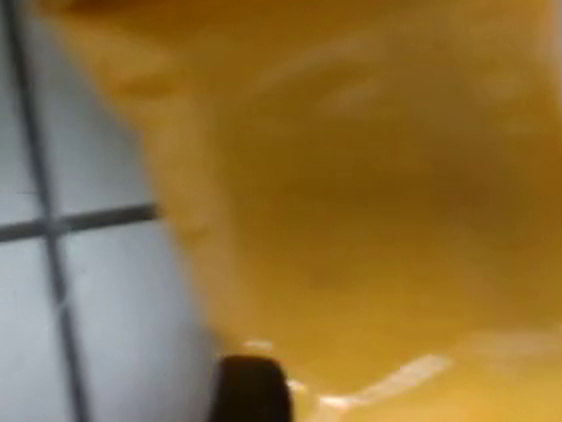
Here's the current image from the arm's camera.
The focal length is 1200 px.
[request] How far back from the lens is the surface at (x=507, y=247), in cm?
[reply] 16.2 centimetres
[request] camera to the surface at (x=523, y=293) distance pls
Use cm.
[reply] 16.2 centimetres
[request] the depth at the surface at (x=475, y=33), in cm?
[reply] 16.1 centimetres
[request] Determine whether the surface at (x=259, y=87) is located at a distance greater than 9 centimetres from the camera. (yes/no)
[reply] Yes
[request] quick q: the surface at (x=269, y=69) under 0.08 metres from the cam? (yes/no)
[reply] No
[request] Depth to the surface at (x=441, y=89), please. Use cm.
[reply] 16.0 centimetres
